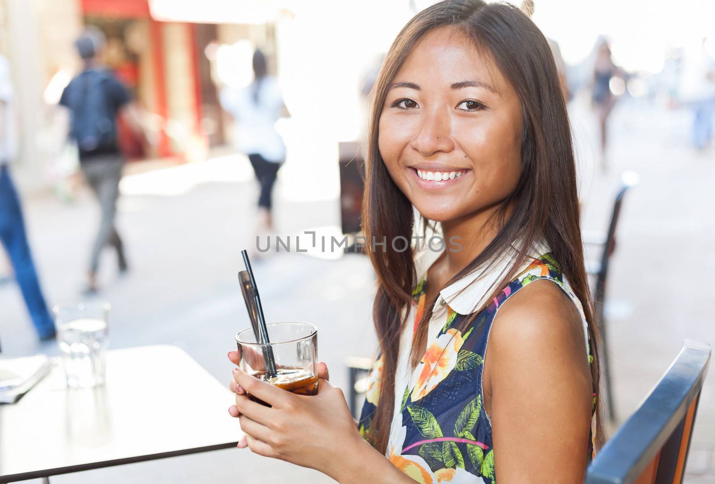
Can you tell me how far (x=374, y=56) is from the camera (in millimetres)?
13320

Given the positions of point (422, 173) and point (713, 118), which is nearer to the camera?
point (422, 173)

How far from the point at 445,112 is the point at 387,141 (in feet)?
0.57

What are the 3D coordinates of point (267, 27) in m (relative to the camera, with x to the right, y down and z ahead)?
(-2.28, -5.45, 17.94)

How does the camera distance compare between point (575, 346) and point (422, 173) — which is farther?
point (422, 173)

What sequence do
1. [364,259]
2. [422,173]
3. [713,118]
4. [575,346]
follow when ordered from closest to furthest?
1. [575,346]
2. [422,173]
3. [364,259]
4. [713,118]

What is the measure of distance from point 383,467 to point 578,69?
31908mm

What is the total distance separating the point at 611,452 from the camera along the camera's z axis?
71 centimetres

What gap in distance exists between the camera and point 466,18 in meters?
1.33

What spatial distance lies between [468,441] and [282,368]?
0.35m

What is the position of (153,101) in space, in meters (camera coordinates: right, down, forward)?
(-4.28, -2.96, 14.80)

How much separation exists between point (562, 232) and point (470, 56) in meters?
0.37

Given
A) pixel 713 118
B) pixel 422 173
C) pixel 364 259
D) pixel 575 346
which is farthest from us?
pixel 713 118

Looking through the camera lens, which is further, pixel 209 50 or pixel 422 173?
pixel 209 50

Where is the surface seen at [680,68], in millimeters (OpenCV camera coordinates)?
(7861, -4232, 17156)

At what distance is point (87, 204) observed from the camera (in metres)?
10.3

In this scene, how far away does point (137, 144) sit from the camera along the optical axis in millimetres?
13609

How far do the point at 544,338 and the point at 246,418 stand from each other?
49cm

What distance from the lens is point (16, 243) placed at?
450 centimetres

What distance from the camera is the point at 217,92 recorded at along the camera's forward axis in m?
16.2

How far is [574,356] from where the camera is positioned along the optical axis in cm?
108

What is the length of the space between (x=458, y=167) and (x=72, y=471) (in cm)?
93

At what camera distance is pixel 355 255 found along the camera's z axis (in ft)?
11.4
